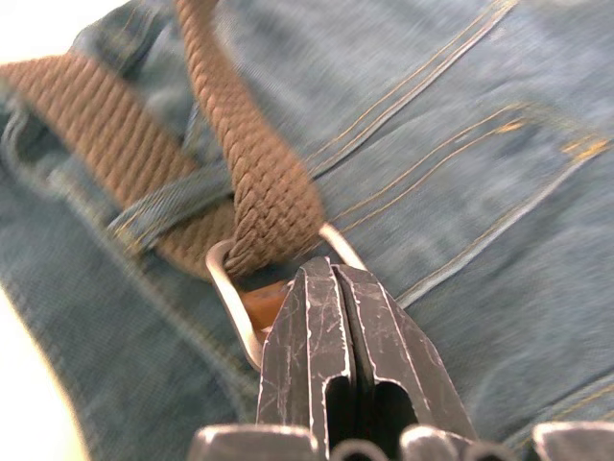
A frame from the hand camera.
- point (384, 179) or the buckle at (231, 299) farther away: Point (384, 179).
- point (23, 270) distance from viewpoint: 115 millimetres.
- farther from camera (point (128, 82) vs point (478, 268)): Point (128, 82).
